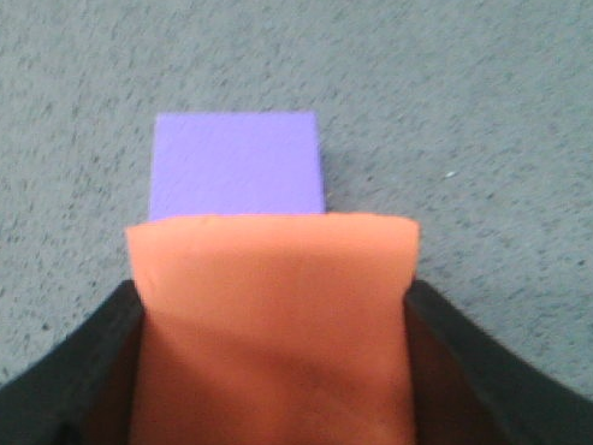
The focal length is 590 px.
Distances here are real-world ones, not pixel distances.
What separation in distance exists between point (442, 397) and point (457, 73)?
24.7cm

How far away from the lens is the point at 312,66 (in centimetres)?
30.6

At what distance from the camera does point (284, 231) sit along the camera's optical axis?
111 mm

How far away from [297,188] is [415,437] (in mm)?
111

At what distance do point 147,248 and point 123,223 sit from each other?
0.529 ft

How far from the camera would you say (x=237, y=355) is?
106mm

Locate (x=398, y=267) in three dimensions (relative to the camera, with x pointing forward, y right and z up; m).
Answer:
(0.113, 0.019, -0.008)

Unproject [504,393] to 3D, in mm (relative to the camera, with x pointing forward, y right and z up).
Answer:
(80, 27, -22)

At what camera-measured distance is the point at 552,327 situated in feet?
0.82

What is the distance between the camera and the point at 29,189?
0.877 feet

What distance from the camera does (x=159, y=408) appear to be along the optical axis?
10.4 centimetres

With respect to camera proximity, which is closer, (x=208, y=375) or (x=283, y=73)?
(x=208, y=375)

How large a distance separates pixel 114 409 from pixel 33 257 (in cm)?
18.2

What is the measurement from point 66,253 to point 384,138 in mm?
156

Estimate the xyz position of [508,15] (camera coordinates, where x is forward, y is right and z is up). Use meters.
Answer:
(0.330, 0.118, 0.116)

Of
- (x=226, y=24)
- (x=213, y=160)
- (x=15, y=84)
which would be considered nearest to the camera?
(x=213, y=160)

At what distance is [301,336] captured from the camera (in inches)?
4.24

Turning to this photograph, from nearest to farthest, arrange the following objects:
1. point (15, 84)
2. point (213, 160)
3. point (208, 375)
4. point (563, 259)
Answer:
1. point (208, 375)
2. point (213, 160)
3. point (563, 259)
4. point (15, 84)

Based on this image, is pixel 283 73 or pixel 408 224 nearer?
pixel 408 224

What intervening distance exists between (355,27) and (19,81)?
0.18 meters

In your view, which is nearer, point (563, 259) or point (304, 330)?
point (304, 330)

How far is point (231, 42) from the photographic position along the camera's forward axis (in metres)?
0.31

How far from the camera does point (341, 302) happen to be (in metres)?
0.11
